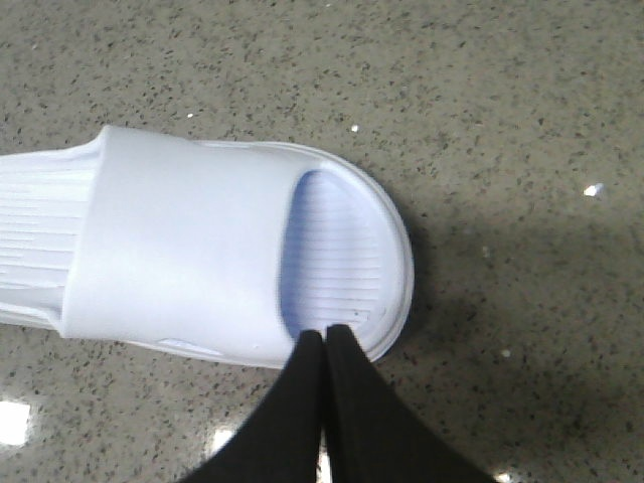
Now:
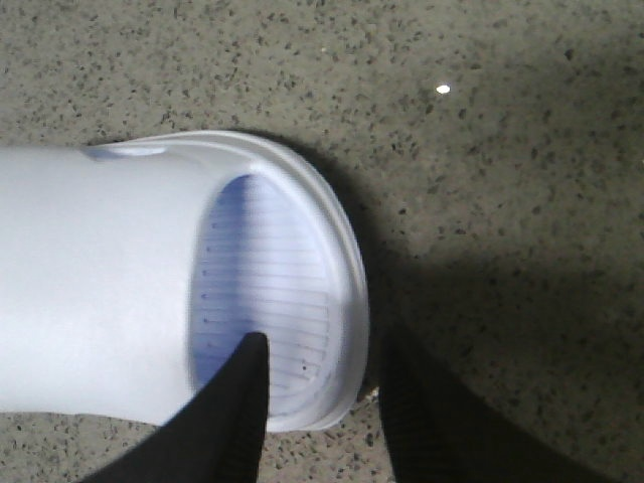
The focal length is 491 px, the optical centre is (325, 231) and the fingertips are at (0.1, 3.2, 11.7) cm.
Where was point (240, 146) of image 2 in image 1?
[309, 151]
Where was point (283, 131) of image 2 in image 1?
[331, 151]
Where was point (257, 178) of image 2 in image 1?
[320, 176]
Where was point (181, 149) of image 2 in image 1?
[263, 147]
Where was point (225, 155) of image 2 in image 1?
[300, 155]
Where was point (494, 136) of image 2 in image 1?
[491, 168]
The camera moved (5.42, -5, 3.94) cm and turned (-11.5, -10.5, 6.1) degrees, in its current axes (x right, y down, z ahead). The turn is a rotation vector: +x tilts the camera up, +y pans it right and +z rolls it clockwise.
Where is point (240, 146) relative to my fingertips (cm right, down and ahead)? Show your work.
In image 1: (309, 151)
Lens distortion: small
With the camera's turn undone = (309, 151) rotated by (11.5, 10.5, -6.1) degrees = (387, 41)
Disparity in x = 387 - 240 = 147 px
Pixels from centre = 387 - 325 = 62 px
Depth = (focal length * move right - pixels from centre * move ahead) / disparity = (491 * 5.42 - 62 * 3.94) / 147 = (2661.22 - 244.28) / 147 = 2416.94 / 147 = 16.4 cm
Right of the camera = (x - centre x) * depth / focal length = (240 - 325) * 16.4 / 491 = -2.8 cm
Down from the camera = (y - centre y) * depth / focal length = (146 - 231) * 16.4 / 491 = -2.8 cm
From the fingertips = (right, down, depth) - fingertips = (-2.8, -2.8, 16.4) - (0.1, 3.2, 11.7) = (-2.9, -6.0, 4.7) cm
Between the fingers? no
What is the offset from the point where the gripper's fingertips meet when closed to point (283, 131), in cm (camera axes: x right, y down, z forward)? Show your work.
In image 1: (331, 151)
Lens distortion: small
With the camera's turn undone = (331, 151) rotated by (11.5, 10.5, -6.1) degrees = (410, 37)
Disparity in x = 410 - 283 = 127 px
Pixels from centre = 410 - 325 = 85 px
Depth = (focal length * move right - pixels from centre * move ahead) / disparity = (491 * 5.42 - 85 * 3.94) / 127 = (2661.22 - 334.9) / 127 = 2326.32 / 127 = 18.3 cm
Right of the camera = (x - centre x) * depth / focal length = (283 - 325) * 18.3 / 491 = -1.6 cm
Down from the camera = (y - centre y) * depth / focal length = (131 - 231) * 18.3 / 491 = -3.7 cm
From the fingertips = (right, down, depth) - fingertips = (-1.6, -3.7, 18.3) - (0.1, 3.2, 11.7) = (-1.7, -6.9, 6.6) cm
Between the fingers? no
